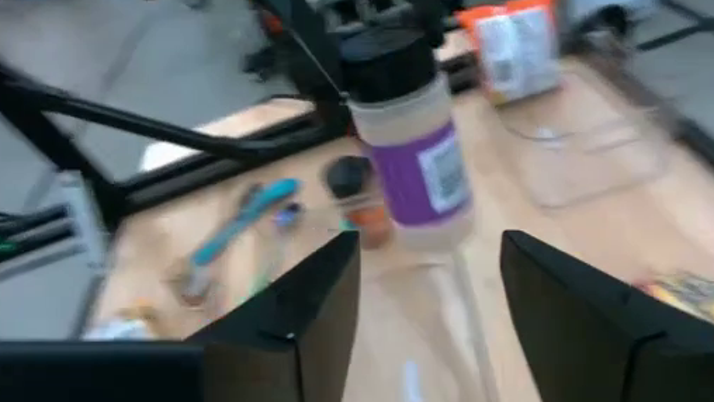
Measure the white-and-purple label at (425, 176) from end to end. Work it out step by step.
True span ~ 4.0 cm
Endpoints: (384, 189), (462, 165)
Apparent span = sqrt((462 - 384)**2 + (189 - 165)**2) = 82 px
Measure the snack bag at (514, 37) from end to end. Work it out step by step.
True span ~ 11.9 cm
Endpoints: (506, 3), (528, 94)
Apparent span = sqrt((528 - 506)**2 + (94 - 3)**2) = 94 px
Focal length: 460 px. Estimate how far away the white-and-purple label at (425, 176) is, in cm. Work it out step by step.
Depth = focal length * true span / apparent span = 460 * 4.0 / 82 = 22.4 cm
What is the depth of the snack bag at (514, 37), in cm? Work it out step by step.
Depth = focal length * true span / apparent span = 460 * 11.9 / 94 = 58.2 cm
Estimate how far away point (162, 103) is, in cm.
288.8
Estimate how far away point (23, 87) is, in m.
0.547
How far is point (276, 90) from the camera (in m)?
2.563
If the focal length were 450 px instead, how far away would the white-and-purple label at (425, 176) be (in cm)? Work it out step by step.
Depth = focal length * true span / apparent span = 450 * 4.0 / 82 = 22.0 cm
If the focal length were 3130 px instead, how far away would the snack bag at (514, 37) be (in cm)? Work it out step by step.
Depth = focal length * true span / apparent span = 3130 * 11.9 / 94 = 396.2 cm
